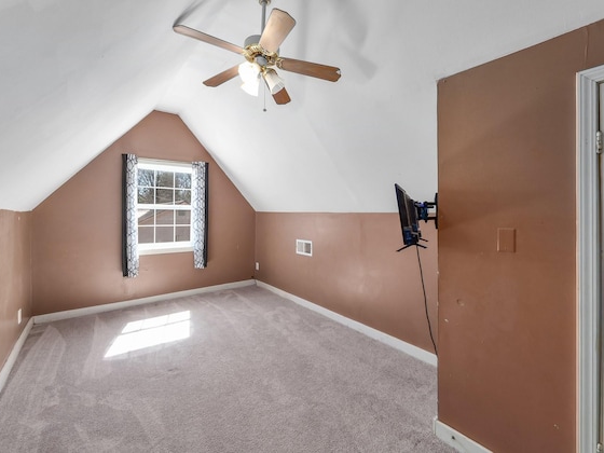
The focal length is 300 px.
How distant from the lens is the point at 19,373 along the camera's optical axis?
2.34m

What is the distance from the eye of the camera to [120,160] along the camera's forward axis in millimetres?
3912

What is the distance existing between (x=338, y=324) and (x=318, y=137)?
2.16 m

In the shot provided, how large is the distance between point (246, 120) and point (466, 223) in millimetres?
2487

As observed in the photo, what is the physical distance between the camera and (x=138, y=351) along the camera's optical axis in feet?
9.15

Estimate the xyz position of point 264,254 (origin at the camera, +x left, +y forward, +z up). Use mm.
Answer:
(640, 5000, -465)

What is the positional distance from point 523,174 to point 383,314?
6.61 feet

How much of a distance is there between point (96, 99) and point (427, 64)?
2000 mm

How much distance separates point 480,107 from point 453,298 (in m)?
1.07

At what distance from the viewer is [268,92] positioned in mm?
2744

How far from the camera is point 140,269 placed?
13.5 feet

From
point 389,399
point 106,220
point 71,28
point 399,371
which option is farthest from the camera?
point 106,220

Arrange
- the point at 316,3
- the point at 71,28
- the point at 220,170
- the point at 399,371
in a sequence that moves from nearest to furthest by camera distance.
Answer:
1. the point at 71,28
2. the point at 316,3
3. the point at 399,371
4. the point at 220,170

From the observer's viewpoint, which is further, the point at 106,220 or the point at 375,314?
the point at 106,220

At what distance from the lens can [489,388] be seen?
5.31 ft

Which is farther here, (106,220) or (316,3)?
(106,220)

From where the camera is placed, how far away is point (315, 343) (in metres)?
3.00

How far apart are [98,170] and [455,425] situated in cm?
448

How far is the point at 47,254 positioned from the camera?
351 cm

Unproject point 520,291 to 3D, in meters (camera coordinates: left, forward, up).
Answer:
(-1.08, 1.50, -0.32)

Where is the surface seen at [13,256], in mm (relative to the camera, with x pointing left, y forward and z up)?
(2649, 2646, -272)

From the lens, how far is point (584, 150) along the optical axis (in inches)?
51.0

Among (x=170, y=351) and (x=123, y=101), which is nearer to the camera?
(x=123, y=101)
